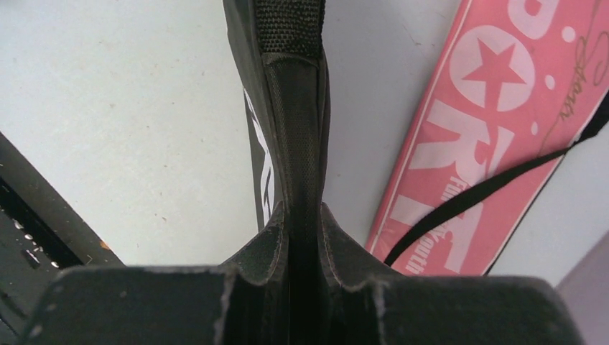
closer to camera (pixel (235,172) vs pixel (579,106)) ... pixel (235,172)
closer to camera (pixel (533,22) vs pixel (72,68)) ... pixel (72,68)
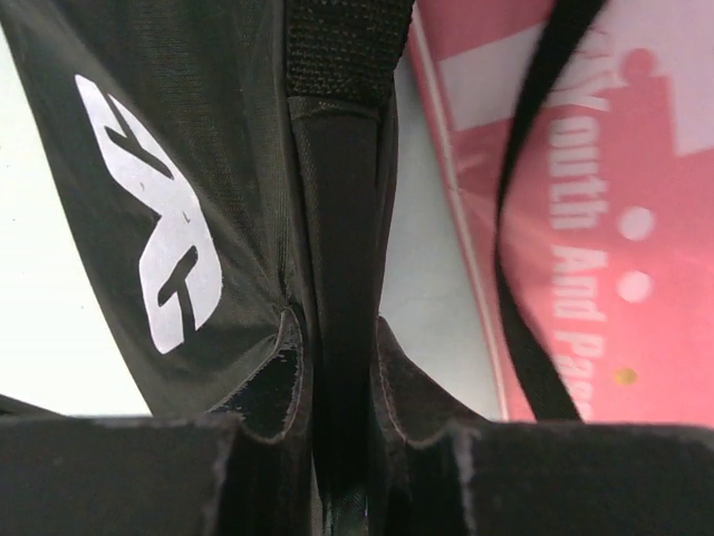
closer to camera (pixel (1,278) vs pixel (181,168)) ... pixel (181,168)
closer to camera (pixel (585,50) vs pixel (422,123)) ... pixel (585,50)
